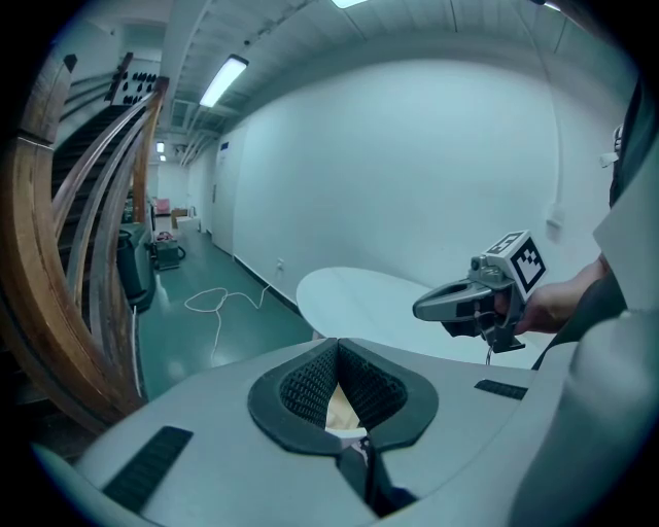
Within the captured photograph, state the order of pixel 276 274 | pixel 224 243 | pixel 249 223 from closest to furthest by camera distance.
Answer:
1. pixel 276 274
2. pixel 249 223
3. pixel 224 243

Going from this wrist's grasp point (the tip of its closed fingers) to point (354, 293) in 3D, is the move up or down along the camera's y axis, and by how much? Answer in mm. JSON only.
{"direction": "down", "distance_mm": 62}

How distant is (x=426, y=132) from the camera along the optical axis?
61.9 cm

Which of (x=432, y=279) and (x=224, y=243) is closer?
(x=432, y=279)

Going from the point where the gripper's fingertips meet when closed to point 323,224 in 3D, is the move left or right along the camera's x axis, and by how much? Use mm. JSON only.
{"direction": "left", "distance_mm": 82}

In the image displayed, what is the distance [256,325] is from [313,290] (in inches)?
39.27

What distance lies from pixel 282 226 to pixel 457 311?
143.9 cm

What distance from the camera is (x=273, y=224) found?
1473 mm

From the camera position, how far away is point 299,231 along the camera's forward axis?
4.191ft

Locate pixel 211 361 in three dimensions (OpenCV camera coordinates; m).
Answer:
(-0.823, 0.669, 0.783)

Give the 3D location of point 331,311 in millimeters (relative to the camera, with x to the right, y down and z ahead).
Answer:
(-8, 145, 450)

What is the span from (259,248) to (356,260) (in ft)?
3.973

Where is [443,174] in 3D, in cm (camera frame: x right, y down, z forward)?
(55.7, -45.1, 63.6)

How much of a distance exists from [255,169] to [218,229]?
149.5 centimetres

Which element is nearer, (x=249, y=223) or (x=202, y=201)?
(x=249, y=223)

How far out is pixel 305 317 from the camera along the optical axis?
400 millimetres

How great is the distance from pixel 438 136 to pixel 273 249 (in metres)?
1.590

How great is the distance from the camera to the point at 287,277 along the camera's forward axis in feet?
4.825

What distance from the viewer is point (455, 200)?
2.059 ft

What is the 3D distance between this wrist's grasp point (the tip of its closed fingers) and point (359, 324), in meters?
0.337

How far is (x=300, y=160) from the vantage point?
1150mm

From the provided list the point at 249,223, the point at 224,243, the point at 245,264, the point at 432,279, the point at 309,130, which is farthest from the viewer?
the point at 224,243

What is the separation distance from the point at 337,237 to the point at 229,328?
1140mm

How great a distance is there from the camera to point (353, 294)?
56.2 cm

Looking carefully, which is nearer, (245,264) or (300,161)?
(300,161)

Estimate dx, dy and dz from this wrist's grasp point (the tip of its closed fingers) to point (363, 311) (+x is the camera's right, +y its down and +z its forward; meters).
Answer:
(0.088, 0.102, 0.370)

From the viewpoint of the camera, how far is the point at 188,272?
1610 millimetres
